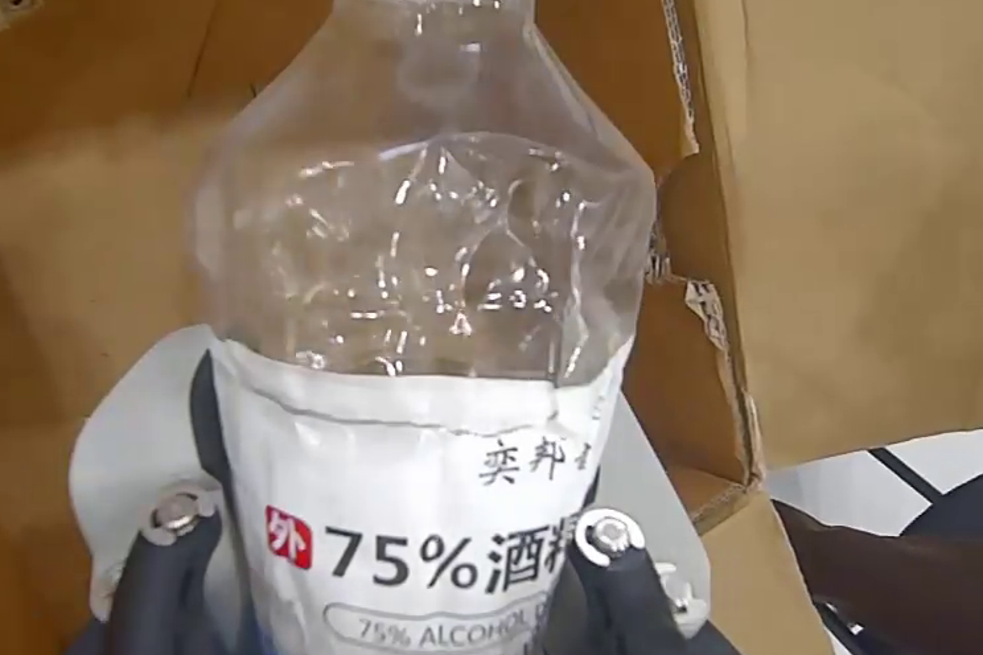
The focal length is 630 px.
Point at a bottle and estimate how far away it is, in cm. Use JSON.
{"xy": [424, 225], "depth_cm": 7.0}
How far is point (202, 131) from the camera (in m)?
0.301
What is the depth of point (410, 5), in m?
0.075
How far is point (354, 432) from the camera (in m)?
0.074
